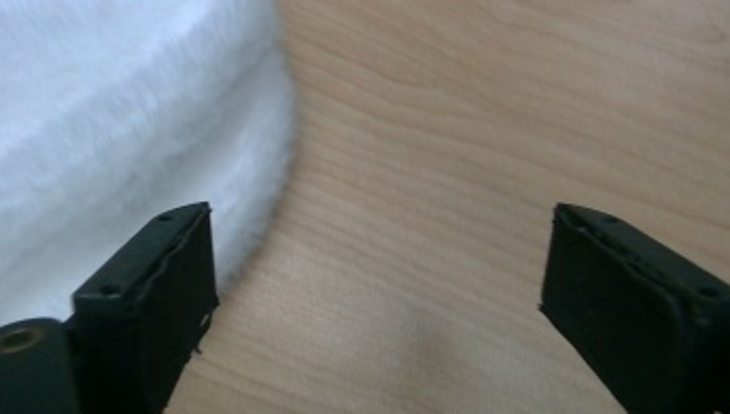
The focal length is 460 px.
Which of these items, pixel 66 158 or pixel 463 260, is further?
pixel 463 260

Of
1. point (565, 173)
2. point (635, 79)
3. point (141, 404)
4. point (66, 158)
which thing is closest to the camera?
point (141, 404)

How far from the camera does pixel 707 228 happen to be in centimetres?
16.9

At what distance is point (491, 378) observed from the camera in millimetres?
138

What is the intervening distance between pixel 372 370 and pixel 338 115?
8.7 cm

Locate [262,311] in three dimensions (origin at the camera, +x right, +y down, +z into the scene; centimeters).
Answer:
(-3.1, 3.1, 13.6)

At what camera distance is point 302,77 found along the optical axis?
170mm

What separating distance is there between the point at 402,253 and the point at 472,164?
0.141 ft

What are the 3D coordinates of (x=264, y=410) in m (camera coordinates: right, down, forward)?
(-0.028, 0.056, 0.126)

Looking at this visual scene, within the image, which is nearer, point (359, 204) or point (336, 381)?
point (336, 381)

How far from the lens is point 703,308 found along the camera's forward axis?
6.4 cm

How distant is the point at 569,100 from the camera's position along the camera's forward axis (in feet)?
0.600

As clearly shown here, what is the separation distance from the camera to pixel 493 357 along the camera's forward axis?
0.141 metres

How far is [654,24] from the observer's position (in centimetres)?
20.6

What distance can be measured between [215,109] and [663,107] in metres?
0.172

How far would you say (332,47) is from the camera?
6.97 inches

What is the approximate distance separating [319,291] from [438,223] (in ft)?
0.149

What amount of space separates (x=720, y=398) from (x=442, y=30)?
156 millimetres

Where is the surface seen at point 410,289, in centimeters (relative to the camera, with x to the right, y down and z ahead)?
(1.4, 2.6, 14.5)

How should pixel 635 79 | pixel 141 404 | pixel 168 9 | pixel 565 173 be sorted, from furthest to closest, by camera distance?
pixel 635 79 > pixel 565 173 > pixel 168 9 > pixel 141 404

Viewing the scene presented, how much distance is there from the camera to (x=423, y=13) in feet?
0.624

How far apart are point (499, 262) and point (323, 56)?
0.324 ft

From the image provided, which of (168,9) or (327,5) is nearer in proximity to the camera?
(168,9)
